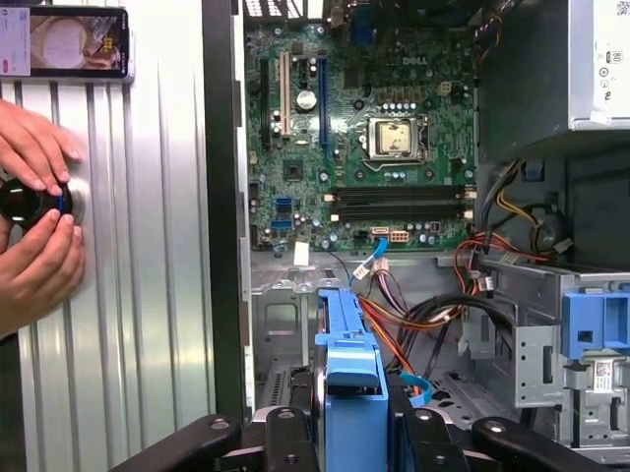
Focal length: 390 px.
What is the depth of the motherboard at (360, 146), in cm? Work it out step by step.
Actual size ≈ 22.4 cm
Edges: (360, 38), (360, 249)
Size in pixels = 249 - 38 = 211 px
Depth = focal length * actual size / size in pixels = 390 * 22.4 / 211 = 41.4 cm
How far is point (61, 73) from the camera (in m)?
0.415
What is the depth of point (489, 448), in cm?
10.3
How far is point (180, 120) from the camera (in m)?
0.430
